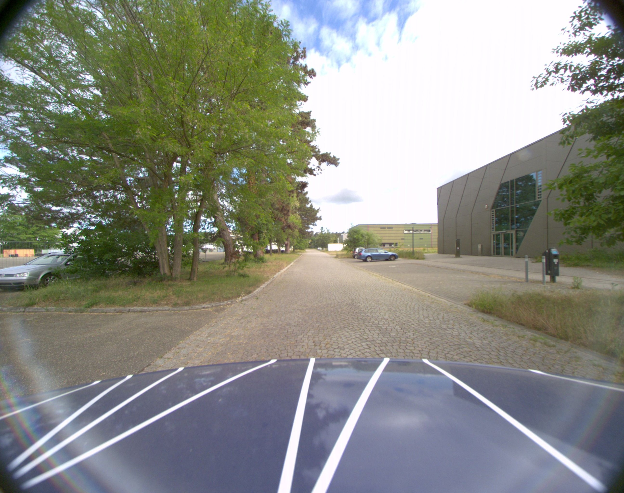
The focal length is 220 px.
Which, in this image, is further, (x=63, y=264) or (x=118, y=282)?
(x=63, y=264)

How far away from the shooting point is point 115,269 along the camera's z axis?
8398mm

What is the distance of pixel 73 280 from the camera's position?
7975 mm

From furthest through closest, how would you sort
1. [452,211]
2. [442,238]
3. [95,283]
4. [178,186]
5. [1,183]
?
1. [442,238]
2. [452,211]
3. [95,283]
4. [1,183]
5. [178,186]

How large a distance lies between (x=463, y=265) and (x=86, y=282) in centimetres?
2211

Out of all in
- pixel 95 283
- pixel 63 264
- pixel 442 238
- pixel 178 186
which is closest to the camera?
pixel 178 186

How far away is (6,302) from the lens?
677 centimetres

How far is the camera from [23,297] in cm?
787

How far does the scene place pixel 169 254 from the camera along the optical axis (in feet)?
31.8

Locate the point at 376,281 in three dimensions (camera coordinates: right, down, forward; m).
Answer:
(3.22, 1.62, 11.06)

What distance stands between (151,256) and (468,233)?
31051mm

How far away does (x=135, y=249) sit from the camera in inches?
315

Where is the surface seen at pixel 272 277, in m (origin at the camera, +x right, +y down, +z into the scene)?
(-2.20, 1.54, 11.84)

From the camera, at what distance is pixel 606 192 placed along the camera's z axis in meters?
3.12

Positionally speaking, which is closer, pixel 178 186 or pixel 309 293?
pixel 178 186

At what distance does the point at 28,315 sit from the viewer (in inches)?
221

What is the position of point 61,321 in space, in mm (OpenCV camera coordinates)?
(-6211, 1782, 5396)

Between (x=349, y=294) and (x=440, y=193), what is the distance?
3172cm

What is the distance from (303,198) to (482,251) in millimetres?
27329

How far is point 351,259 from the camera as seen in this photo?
2904 centimetres

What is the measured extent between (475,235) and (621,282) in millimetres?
18394

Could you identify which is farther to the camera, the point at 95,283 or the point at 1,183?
the point at 95,283

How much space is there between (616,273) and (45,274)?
24.8 metres
